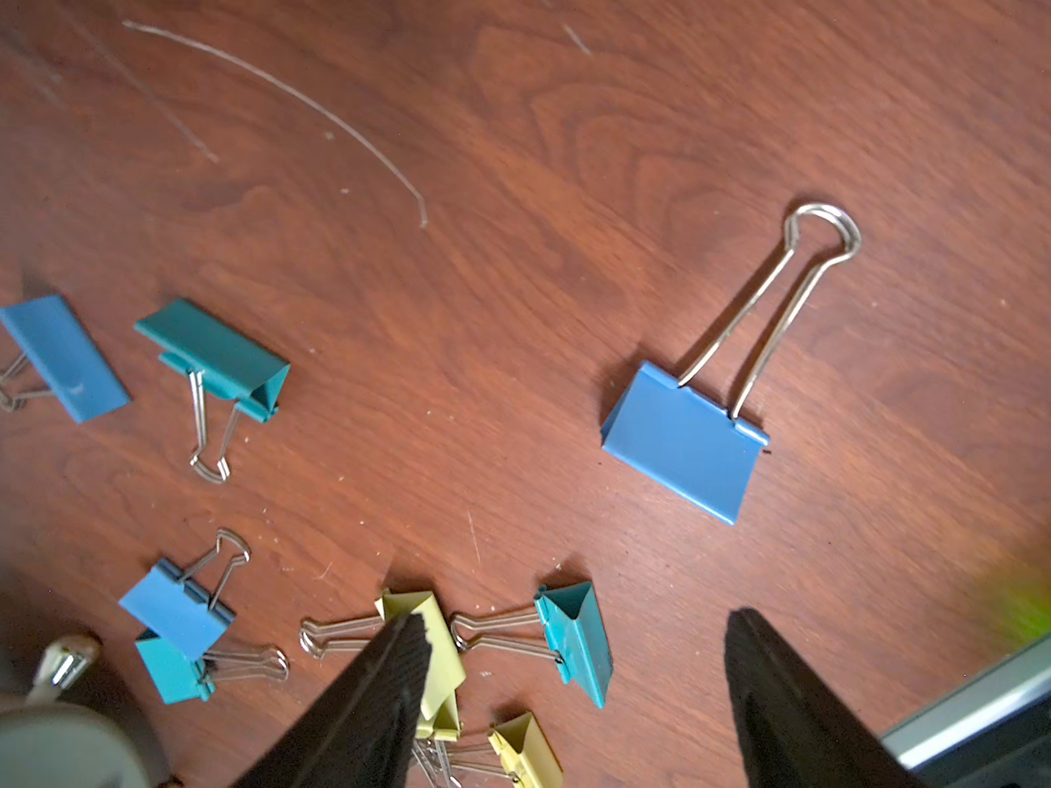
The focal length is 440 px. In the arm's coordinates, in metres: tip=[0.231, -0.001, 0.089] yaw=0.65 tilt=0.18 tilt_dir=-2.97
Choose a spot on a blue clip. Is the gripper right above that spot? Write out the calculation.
Blue clip: pixel (686, 443)
Going straight down, the gripper lands at: (618, 443)
Error right in the picture ≈ 0.023 m
Error up in the picture ≈ 0.011 m
Picture right, in the arm's axes = (cos(yaw), sin(yaw)) = (cos(0.65), sin(0.65)) = (0.796, 0.605)
Picture up, in the arm's axes = (-sin(yaw), cos(yaw)) = (-0.605, 0.796)
Move = error right * picture right + error up * picture up = 0.023 * (0.796, 0.605) + 0.011 * (-0.605, 0.796) = (0.012, 0.023) m
Target = tip + move = (0.231, -0.001) + (0.012, 0.023) = (0.243, 0.022) m
Distance to move = sqrt(0.012^2 + 0.023^2) = 0.026 m
Lined up (within 0.02 m)? 0.026 >= 0.02, so no
